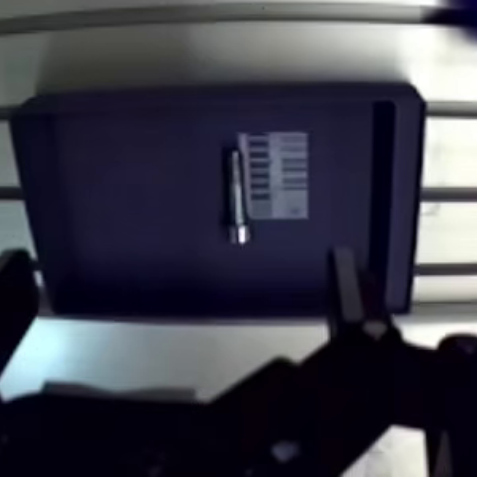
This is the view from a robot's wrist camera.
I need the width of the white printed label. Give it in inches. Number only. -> 1.3
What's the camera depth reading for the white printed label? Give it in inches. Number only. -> 12.6
